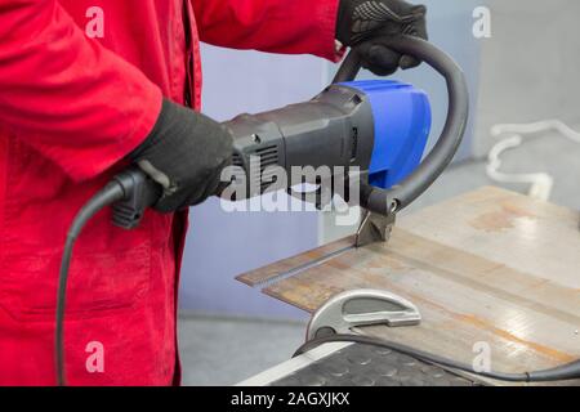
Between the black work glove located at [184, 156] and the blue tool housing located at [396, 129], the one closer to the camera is the black work glove.
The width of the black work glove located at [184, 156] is 0.10 metres.
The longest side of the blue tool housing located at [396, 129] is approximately 0.13 metres.
